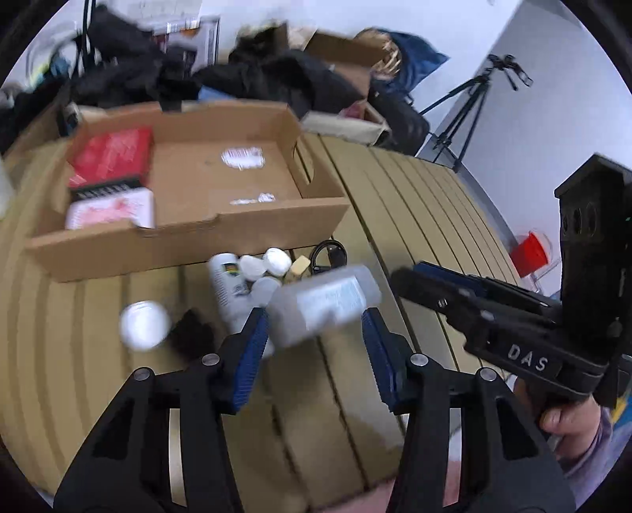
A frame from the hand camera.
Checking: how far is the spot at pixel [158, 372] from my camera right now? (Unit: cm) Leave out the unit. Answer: 14.9
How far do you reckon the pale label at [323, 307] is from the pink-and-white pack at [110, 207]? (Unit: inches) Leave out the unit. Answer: 9.2
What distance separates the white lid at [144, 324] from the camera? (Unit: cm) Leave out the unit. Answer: 15.0
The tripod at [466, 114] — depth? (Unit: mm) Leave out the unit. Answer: 832
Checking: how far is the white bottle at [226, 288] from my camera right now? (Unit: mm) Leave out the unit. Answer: 188
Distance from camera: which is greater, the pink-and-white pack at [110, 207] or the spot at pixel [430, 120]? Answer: spot at pixel [430, 120]
